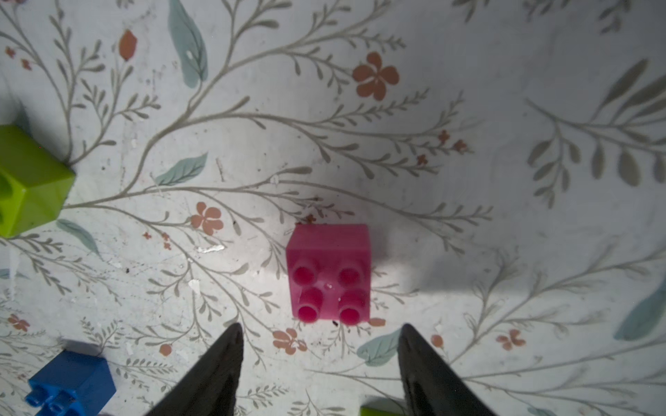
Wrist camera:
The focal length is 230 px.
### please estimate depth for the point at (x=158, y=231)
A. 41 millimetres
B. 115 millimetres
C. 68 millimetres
B

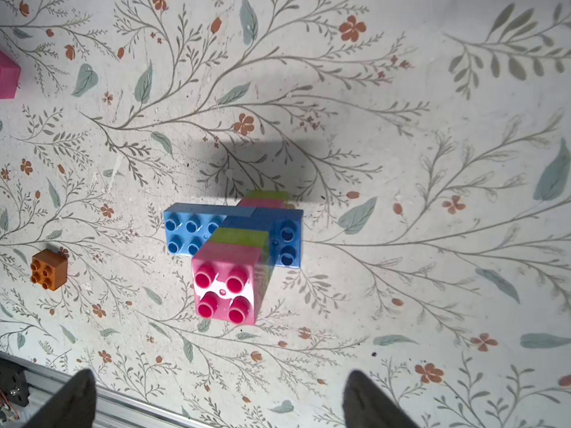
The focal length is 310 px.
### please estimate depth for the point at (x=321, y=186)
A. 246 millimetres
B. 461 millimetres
A

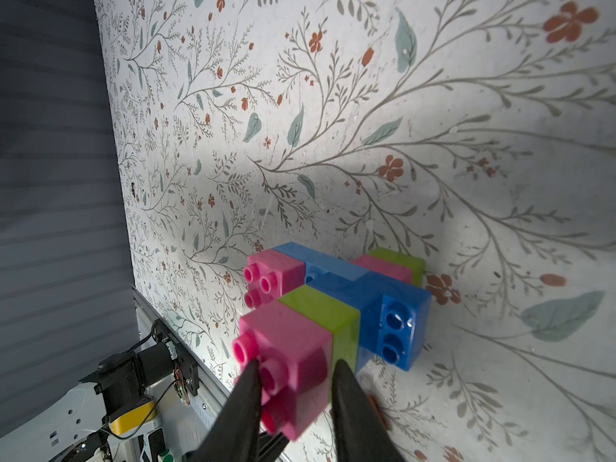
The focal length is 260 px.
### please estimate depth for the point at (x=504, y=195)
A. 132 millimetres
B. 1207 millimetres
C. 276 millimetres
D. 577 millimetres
A

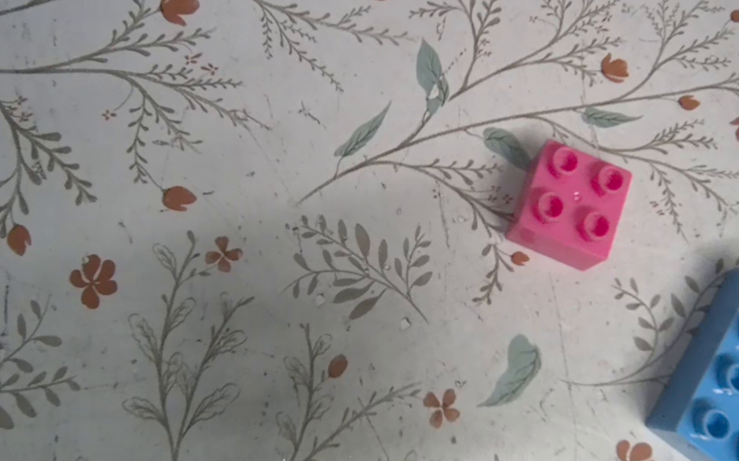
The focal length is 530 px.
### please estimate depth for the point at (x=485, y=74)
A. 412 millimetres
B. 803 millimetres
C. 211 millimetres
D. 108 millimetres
C

